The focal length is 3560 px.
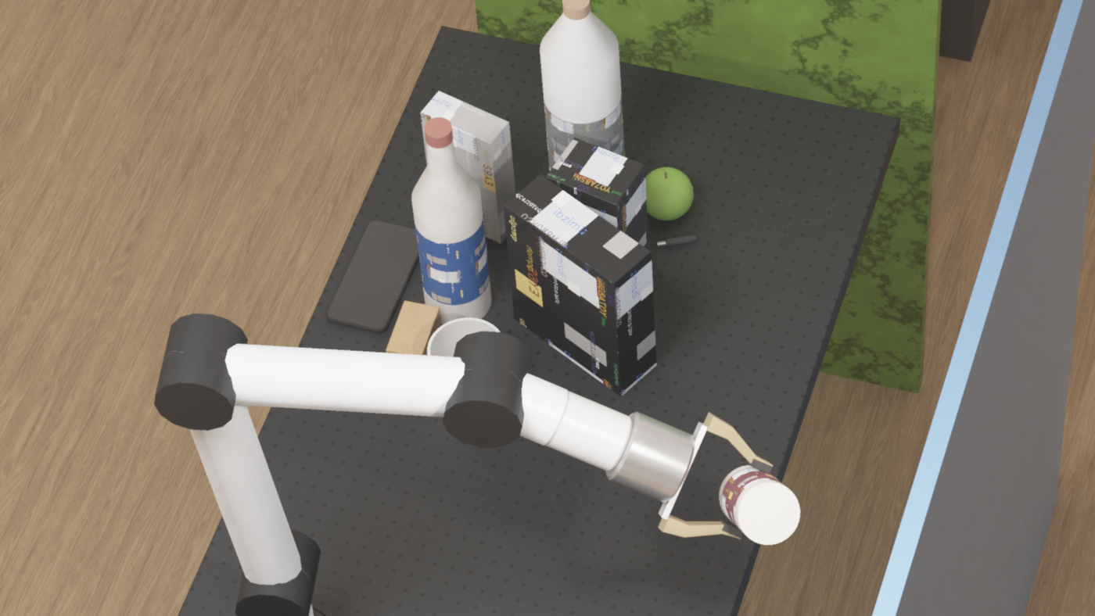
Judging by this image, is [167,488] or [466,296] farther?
[167,488]

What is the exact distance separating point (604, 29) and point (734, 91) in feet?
1.06

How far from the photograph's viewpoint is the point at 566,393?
339.1 centimetres

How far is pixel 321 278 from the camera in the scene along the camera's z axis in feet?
16.45

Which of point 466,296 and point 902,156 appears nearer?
point 466,296

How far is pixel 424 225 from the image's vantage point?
3.91m

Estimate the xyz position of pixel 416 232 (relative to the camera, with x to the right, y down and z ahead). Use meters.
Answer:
(-0.145, -0.084, 3.945)

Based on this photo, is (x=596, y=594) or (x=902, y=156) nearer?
(x=596, y=594)

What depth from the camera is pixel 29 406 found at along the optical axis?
4.90 meters

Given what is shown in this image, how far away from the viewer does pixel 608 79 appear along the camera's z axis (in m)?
3.97

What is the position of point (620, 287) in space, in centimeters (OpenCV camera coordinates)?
(7.8, -2.2, 381.8)

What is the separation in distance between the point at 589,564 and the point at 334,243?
52.20 inches

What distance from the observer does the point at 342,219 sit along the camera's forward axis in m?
5.08

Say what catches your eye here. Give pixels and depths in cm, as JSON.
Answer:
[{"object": "plug", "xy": [677, 241], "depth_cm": 408.5}]

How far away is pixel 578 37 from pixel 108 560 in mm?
1201

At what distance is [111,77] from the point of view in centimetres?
527.2

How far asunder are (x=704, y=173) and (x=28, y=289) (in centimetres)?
127.3

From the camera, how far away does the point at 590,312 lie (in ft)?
12.75
